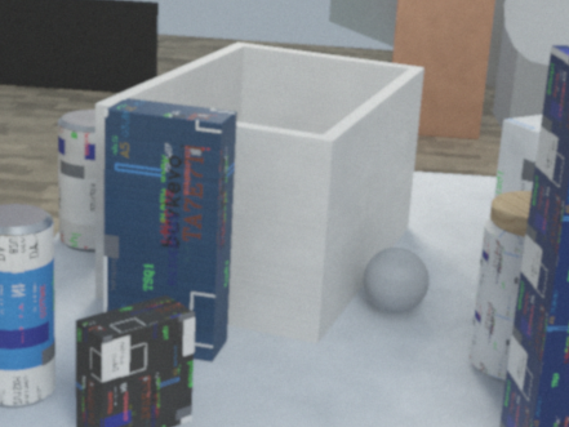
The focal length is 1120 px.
Between the can seen at (14, 305) and the spot at pixel (324, 96), how much farther out is the latter?
a. 390 mm b. 626 mm
-> a
Estimate how far the ball seen at (396, 280) lies from the can seen at (14, 305) in the physical scene.
a. 326 mm b. 167 mm c. 86 mm
-> a
Can you tell how far the ball seen at (396, 280) is from the camera?
a. 933 mm b. 1900 mm
-> a
Who is nearer to the camera, the spot at pixel (89, 257) or the box seen at (170, 210)?
a. the box seen at (170, 210) b. the spot at pixel (89, 257)
-> a
Say whether the spot at pixel (156, 379) sits closer to the lens than the spot at pixel (319, 214) does.
a. Yes b. No
-> a
Does the spot at pixel (92, 136) appear deeper in the image than the spot at pixel (169, 247)?
a. No b. Yes
-> b
